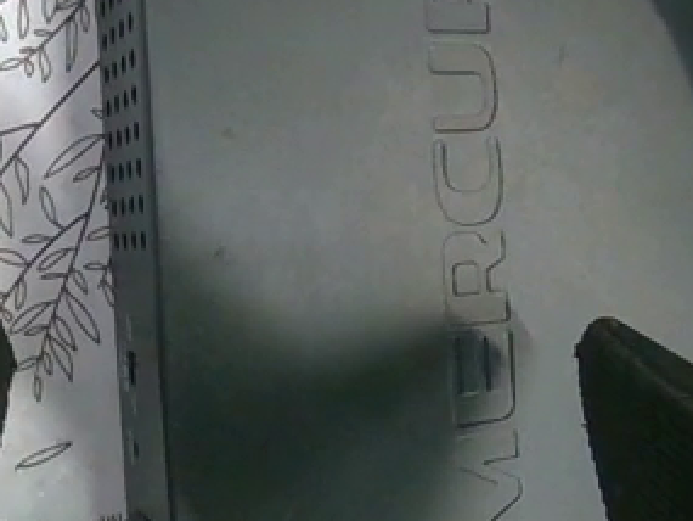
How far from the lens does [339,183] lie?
149mm

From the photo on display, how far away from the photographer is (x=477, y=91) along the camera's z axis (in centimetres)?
15.9

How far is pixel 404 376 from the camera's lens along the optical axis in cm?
15.4

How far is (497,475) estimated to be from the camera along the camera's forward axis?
0.527ft

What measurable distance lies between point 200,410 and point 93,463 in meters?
0.029

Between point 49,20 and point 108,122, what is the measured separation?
1.8 centimetres

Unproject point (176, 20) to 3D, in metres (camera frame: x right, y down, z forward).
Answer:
(-0.023, -0.032, 0.138)

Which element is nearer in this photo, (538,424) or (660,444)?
(660,444)

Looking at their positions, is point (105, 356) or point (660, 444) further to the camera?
point (105, 356)

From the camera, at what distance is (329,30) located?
0.487 feet

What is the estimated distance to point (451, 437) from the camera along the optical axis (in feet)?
0.516

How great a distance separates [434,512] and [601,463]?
2.7 cm

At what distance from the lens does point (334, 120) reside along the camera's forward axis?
0.149 meters

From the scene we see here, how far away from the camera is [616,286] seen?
0.171 meters

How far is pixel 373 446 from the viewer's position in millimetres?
151

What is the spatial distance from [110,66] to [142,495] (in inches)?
2.44

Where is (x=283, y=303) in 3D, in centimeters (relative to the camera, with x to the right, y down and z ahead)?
(-0.9, 0.6, 14.5)

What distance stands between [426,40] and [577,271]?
0.044 meters

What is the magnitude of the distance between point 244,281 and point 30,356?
37 millimetres

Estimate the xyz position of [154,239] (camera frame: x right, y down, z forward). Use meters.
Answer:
(-0.026, -0.003, 0.138)
